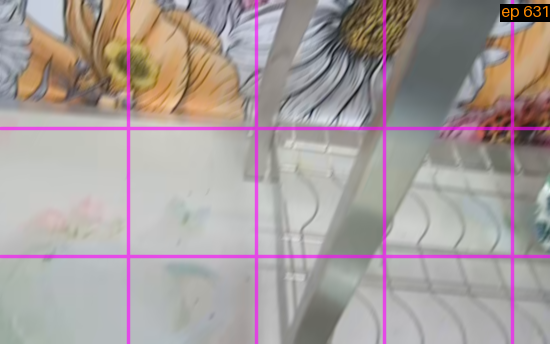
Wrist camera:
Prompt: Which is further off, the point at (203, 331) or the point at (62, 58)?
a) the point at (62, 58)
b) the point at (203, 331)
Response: a)

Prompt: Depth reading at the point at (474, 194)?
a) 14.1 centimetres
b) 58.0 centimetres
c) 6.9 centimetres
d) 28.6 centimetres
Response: b)

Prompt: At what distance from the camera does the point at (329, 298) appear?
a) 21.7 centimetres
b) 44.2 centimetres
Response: a)

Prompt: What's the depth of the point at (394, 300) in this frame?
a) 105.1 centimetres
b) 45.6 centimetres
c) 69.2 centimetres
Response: b)

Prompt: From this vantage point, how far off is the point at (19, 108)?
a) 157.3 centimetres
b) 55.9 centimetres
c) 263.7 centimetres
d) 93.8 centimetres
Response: b)

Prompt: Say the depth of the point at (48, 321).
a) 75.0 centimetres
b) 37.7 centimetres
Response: b)

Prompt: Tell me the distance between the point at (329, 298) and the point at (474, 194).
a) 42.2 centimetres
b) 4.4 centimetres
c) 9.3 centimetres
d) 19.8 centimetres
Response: a)

